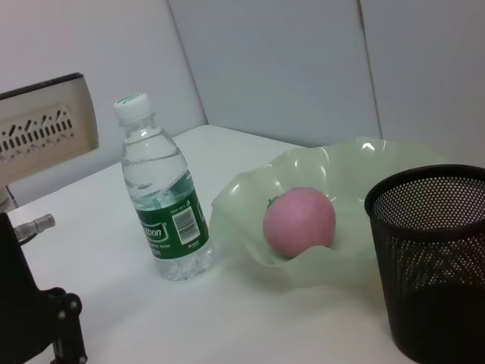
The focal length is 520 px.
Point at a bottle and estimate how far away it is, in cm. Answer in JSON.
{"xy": [157, 177], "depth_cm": 45.9}
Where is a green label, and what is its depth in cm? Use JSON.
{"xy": [175, 229], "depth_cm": 47.3}
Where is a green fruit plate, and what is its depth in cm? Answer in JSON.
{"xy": [344, 170], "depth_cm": 54.4}
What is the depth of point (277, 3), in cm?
65.0
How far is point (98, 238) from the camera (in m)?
0.637
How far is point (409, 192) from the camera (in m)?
0.355
